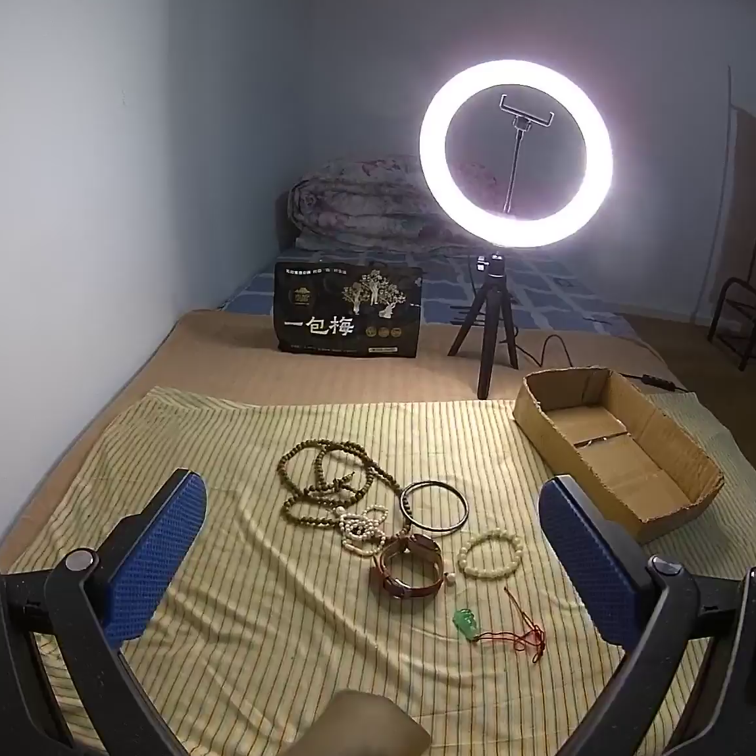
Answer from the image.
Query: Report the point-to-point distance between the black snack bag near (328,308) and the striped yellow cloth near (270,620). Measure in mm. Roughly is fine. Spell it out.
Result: Four hundred seventy-five millimetres
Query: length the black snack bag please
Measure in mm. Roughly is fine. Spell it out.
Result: Two hundred thirty-seven millimetres
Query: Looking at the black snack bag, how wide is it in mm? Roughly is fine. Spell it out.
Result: One hundred forty-nine millimetres
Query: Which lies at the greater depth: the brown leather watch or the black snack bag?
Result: The black snack bag
